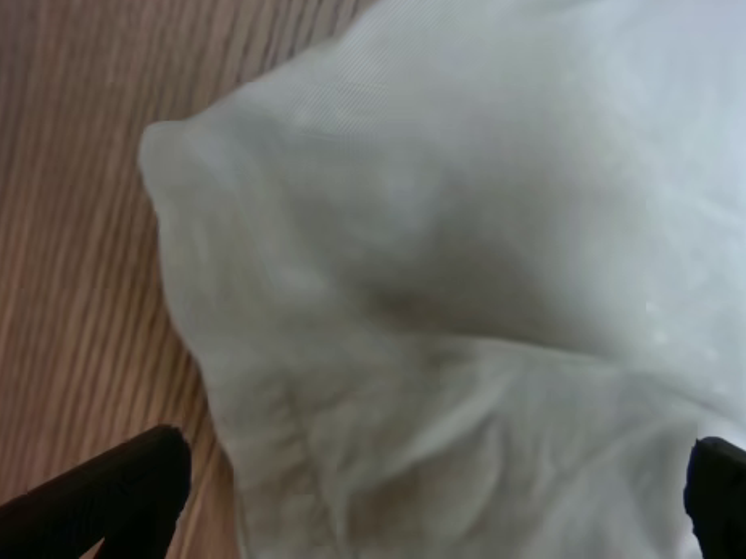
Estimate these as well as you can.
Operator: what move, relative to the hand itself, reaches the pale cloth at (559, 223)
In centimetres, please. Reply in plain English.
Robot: In the end effector's own frame, reaching the pale cloth takes a move of 3.6 cm right, 1.6 cm up and 7.5 cm forward.
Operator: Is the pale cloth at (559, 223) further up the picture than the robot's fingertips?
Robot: Yes.
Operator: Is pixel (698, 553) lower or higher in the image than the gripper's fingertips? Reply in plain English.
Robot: Pixel (698, 553) is lower in the image.
